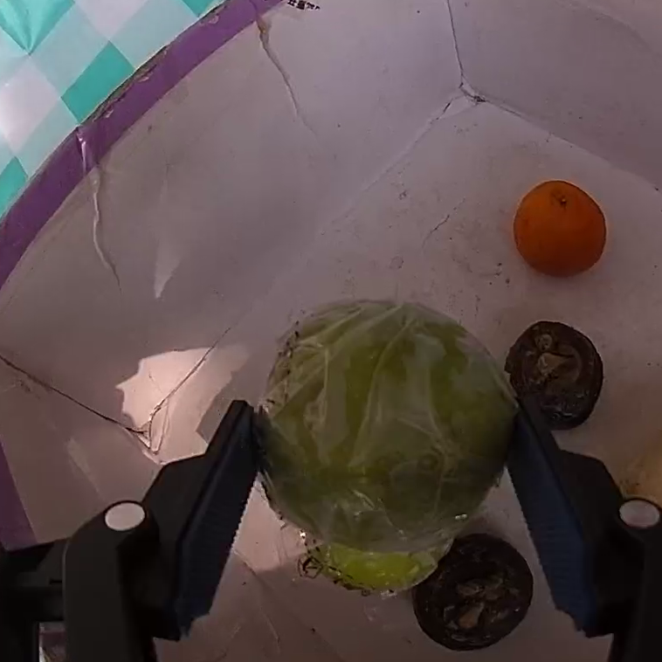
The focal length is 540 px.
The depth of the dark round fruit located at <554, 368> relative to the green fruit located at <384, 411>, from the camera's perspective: farther.
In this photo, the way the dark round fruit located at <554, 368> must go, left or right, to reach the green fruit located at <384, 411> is left.
